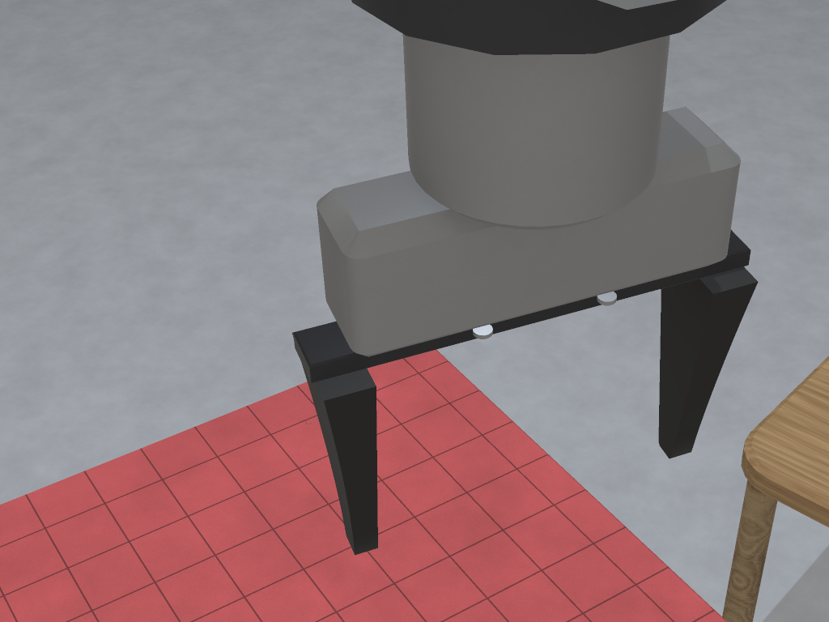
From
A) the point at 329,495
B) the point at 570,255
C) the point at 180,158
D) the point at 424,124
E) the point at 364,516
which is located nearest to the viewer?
the point at 424,124

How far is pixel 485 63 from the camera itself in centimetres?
26.6

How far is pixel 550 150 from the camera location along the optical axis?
27.6 centimetres

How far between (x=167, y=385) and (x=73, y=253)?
410 mm

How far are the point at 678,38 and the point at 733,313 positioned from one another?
2.614m

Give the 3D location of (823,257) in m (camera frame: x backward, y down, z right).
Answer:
(-2.166, -0.087, 0.673)

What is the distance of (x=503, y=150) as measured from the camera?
27.7cm

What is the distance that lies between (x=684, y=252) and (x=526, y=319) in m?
0.043

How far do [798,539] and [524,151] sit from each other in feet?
4.902

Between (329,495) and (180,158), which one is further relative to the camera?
(180,158)

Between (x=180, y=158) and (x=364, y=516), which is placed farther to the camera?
(x=180, y=158)

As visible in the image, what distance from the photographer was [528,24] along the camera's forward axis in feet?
0.803

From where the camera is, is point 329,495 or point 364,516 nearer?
point 364,516

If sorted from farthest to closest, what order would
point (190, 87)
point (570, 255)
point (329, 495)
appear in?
point (190, 87), point (329, 495), point (570, 255)

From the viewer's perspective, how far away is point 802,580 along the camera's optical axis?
1.607m

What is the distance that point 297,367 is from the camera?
77.00 inches

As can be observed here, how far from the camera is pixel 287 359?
77.63 inches

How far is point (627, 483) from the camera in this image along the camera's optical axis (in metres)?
1.748

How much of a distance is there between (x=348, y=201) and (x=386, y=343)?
1.38 inches

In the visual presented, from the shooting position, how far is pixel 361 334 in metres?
0.308

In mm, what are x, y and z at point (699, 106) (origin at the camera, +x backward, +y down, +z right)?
(-2598, -403, 562)

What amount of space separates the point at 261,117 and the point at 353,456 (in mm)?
2309

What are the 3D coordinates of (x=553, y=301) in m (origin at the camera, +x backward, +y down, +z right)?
(-0.323, -0.002, 0.034)
